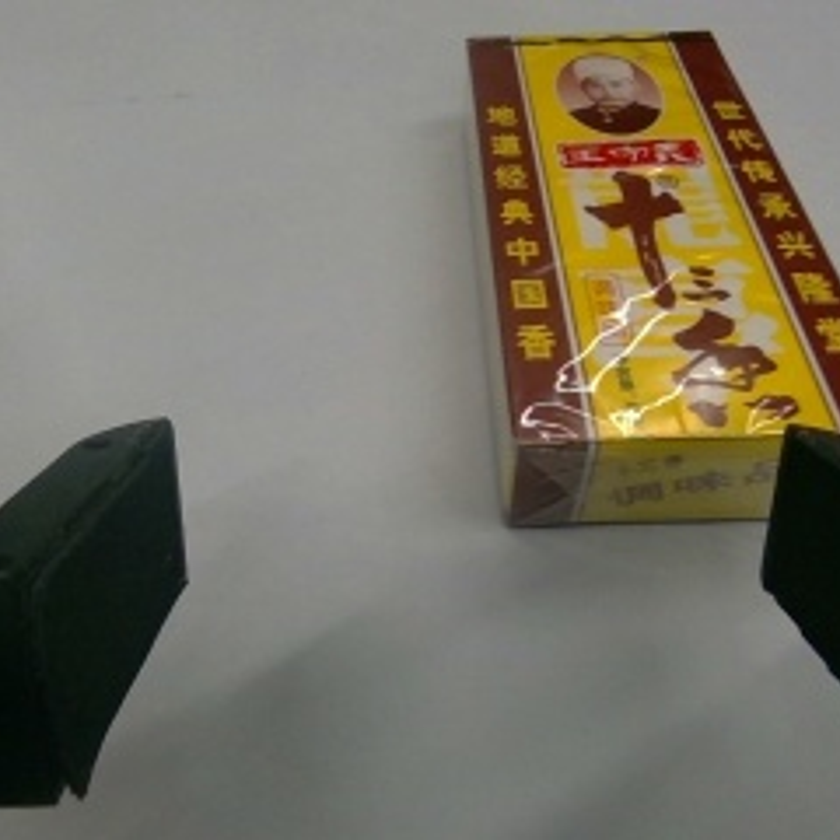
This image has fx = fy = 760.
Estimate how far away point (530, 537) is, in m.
0.126
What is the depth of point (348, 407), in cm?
14.4
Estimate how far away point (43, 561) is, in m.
0.065
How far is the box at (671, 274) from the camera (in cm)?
13.0
